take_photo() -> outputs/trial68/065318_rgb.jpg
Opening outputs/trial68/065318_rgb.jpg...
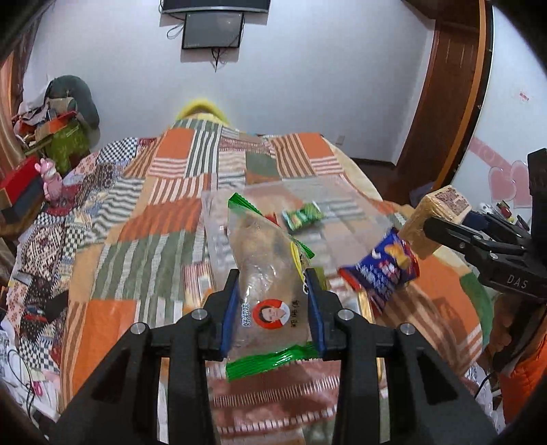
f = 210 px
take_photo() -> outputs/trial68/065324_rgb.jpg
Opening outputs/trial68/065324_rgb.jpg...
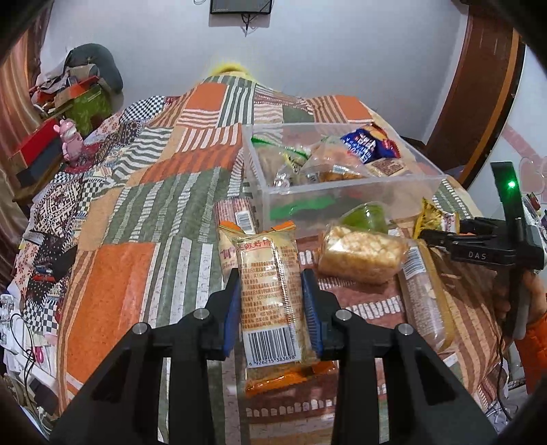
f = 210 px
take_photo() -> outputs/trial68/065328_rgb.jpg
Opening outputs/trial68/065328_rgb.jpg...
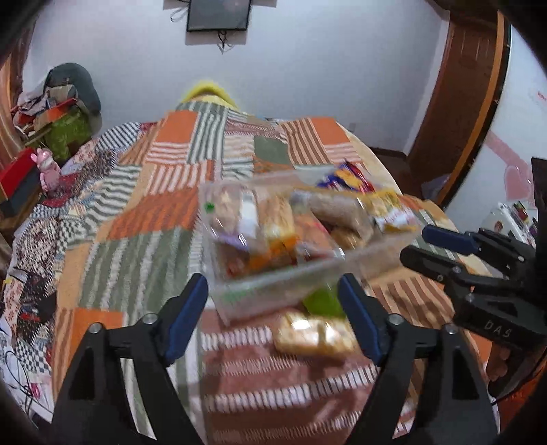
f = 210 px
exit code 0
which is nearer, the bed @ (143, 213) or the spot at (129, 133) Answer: The bed @ (143, 213).
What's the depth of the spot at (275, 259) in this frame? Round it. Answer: 0.18 m.
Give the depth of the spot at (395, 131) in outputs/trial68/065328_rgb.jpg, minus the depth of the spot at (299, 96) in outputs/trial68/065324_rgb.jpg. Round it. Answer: 0.38 m.
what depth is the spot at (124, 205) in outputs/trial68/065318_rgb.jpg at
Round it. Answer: 0.44 m.
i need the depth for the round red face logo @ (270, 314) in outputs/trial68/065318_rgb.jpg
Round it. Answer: 0.10 m.
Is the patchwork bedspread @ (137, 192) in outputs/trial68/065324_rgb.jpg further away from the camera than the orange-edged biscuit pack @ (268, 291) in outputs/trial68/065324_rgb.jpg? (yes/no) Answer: Yes.
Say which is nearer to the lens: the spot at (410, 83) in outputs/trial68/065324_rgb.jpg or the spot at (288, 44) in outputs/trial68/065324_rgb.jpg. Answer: The spot at (288, 44) in outputs/trial68/065324_rgb.jpg.
